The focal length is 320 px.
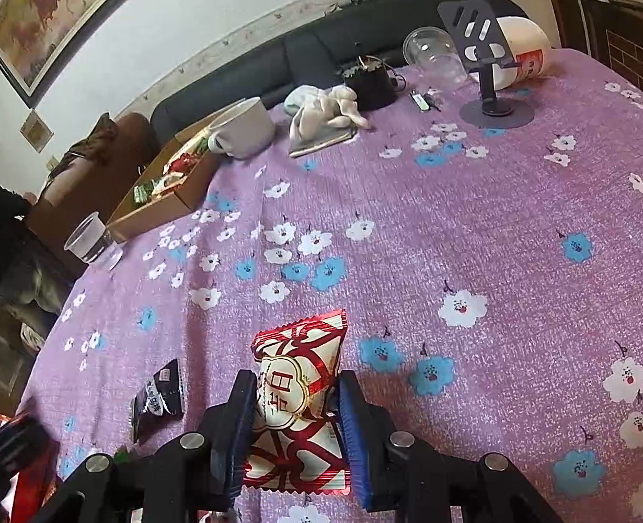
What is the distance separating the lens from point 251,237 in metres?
0.273

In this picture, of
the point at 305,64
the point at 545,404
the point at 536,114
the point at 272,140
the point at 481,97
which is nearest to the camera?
the point at 545,404

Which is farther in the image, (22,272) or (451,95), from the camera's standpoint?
(22,272)

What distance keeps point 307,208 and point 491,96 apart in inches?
9.30

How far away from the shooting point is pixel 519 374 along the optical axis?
0.123 meters

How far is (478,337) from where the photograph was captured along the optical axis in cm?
14.3

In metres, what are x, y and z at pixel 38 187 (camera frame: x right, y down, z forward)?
(-2.418, -0.745, 1.942)

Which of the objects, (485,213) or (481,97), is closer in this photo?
(485,213)

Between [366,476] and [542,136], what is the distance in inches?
11.56

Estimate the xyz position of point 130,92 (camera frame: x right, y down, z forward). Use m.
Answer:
(-1.072, -1.034, 1.456)

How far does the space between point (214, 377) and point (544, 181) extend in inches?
10.62

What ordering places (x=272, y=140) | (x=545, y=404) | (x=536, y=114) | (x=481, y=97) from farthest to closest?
(x=272, y=140), (x=481, y=97), (x=536, y=114), (x=545, y=404)

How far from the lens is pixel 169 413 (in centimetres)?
17.3

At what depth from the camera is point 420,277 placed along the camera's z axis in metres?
0.183

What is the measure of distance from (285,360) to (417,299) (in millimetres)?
93

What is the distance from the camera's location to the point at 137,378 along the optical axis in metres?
0.219

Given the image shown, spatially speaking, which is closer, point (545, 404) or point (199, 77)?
point (545, 404)

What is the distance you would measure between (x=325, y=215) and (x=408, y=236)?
7.3 cm

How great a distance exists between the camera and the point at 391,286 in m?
0.187

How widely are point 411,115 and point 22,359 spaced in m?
3.405

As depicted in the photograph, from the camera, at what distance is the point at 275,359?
112 mm

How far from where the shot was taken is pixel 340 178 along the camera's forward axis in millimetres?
285

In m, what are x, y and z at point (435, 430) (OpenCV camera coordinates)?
(0.052, 0.073, 0.122)
